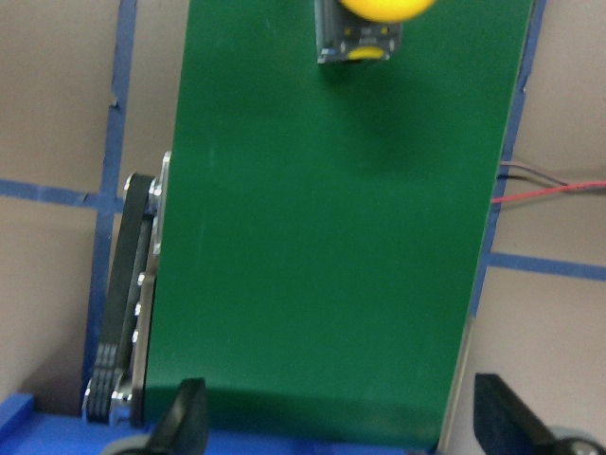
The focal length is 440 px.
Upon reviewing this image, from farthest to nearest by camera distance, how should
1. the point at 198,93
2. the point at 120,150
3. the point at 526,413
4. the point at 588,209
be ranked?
the point at 588,209, the point at 120,150, the point at 198,93, the point at 526,413

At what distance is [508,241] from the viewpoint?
0.289m

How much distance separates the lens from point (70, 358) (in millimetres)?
280

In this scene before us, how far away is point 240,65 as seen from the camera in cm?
19.1

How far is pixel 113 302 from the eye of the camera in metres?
0.218

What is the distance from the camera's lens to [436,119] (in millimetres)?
200

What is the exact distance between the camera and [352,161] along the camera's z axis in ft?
0.660

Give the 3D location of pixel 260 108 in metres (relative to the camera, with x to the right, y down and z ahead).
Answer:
(-0.019, -0.052, 0.194)

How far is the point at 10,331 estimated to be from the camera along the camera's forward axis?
274mm

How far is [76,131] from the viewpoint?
0.853 ft

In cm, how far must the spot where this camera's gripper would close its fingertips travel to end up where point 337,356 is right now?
5.6

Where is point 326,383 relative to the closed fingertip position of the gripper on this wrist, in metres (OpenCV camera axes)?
(-0.001, 0.019, 0.058)

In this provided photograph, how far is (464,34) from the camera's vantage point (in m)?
0.195

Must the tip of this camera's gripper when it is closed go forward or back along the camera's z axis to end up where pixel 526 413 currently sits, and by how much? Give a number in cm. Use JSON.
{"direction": "back", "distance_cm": 4.2}

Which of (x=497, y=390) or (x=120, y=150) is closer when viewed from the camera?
(x=497, y=390)

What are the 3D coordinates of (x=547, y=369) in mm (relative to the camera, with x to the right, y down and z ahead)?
(169, 98, 305)

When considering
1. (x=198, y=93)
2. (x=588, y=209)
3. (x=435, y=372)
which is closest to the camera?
(x=198, y=93)

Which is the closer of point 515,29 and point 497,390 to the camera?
point 497,390

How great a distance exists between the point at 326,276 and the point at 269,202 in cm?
4.4

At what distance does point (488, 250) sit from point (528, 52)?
0.126 meters

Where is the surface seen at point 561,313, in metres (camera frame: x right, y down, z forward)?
(0.174, 0.058, 0.299)

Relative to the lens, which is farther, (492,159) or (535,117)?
(535,117)

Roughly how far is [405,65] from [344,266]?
0.312ft

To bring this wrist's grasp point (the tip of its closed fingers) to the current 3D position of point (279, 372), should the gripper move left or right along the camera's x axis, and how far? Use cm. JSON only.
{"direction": "left", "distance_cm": 2.4}

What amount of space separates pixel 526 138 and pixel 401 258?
0.137 metres

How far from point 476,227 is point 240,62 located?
132mm

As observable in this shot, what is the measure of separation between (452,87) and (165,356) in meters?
0.182
